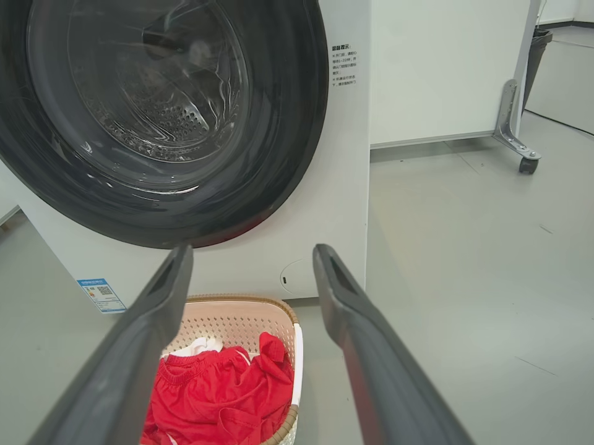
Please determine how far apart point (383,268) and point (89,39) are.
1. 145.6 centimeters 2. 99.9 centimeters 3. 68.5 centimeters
3. 68.5 centimeters
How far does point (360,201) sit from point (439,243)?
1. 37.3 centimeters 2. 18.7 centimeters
1. 37.3 centimeters
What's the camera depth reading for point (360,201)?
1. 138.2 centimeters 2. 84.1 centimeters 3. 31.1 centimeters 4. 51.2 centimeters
4. 51.2 centimeters
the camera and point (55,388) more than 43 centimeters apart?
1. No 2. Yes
2. Yes
